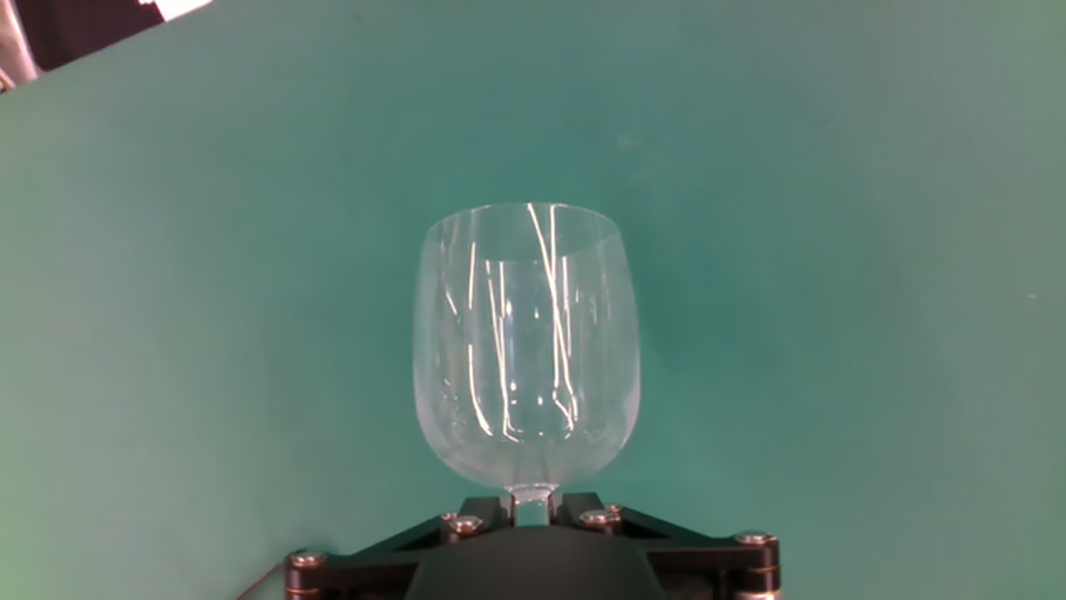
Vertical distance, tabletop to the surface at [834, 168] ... 0.000 meters
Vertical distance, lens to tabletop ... 0.398 meters
